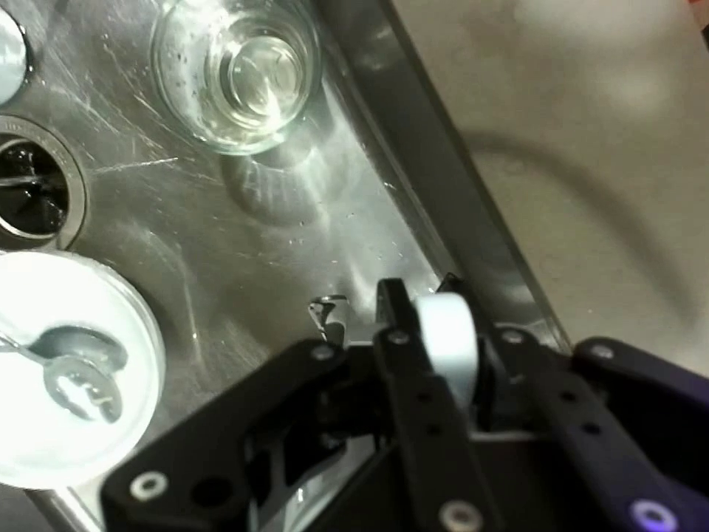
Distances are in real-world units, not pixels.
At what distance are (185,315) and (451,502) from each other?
0.38m

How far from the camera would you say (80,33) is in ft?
1.23

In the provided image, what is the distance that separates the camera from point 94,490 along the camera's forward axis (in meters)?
0.44

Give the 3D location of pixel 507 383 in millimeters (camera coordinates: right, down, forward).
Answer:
(31, 24, 113)

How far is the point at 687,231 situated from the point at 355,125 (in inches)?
9.15

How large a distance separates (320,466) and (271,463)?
0.069 ft

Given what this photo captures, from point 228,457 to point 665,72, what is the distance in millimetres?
212

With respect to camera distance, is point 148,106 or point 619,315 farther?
point 148,106

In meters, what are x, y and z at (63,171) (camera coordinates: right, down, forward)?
(-0.219, -0.072, 0.400)

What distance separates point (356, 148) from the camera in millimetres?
397

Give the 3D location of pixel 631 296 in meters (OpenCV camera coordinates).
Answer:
(0.114, 0.013, 0.229)

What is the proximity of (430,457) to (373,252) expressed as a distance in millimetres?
337

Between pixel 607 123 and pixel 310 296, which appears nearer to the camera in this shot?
pixel 607 123

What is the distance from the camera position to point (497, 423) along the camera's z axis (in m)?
0.12

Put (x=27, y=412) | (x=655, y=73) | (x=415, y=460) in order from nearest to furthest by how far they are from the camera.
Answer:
(x=415, y=460) → (x=655, y=73) → (x=27, y=412)

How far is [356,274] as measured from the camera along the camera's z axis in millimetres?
421

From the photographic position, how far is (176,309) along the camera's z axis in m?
0.42

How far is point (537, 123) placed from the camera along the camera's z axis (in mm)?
213

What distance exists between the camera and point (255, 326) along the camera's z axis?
43.0 centimetres

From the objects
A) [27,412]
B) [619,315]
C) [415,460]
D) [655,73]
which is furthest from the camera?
[27,412]

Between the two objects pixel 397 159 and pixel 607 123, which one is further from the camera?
pixel 397 159

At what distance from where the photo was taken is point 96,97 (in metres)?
0.39

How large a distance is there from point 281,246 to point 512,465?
337mm
